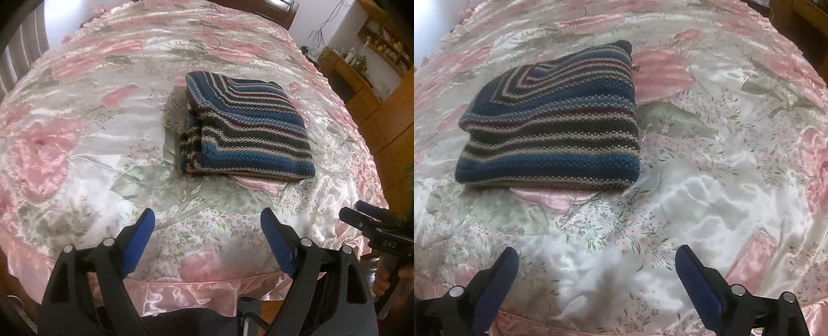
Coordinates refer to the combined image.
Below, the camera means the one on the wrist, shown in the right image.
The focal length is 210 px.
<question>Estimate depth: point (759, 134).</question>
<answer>0.26m</answer>
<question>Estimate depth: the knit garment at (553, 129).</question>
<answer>0.23m</answer>
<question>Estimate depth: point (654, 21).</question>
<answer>0.48m</answer>
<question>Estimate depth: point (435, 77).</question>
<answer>0.46m</answer>
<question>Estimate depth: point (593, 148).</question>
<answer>0.22m</answer>
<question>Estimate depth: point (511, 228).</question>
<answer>0.21m</answer>
